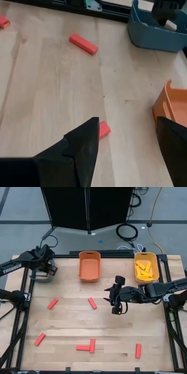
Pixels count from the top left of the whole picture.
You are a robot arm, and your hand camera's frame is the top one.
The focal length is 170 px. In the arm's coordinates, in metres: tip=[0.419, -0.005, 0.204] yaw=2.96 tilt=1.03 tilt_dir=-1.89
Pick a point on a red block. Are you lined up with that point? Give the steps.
Red block: at (103, 129)
Spot straight below the gripper: (88, 181)
Error right in the image ~ 0.017 m
Error up in the image ~ 0.088 m
Image right, in the arm's axes = (cos(yaw), sin(yaw)) = (cos(2.96), sin(2.96)) = (-0.984, 0.181)
Image up, in the arm's axes = (-sin(yaw), cos(yaw)) = (-0.181, -0.984)
Move = error right * image right + error up * image up = 0.017 * (-0.984, 0.181) + 0.088 * (-0.181, -0.984) = (-0.033, -0.084) m
New position = tip + move = (0.419, -0.005) + (-0.033, -0.084) = (0.386, -0.089) m
Distance to move = sqrt((-0.033)**2 + (-0.084)**2) = 0.090 m
Lined up (within 0.02 m)? 0.090 >= 0.02, so no
